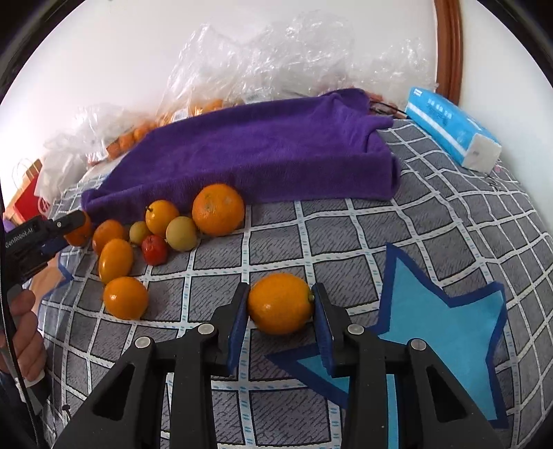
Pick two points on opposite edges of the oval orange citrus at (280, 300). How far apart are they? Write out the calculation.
True size ≈ 3.2 cm
Edges: (280, 272), (280, 335)
Apparent size = 335 - 272 = 63 px
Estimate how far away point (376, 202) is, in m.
0.17
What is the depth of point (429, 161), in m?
0.19
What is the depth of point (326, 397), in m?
0.08
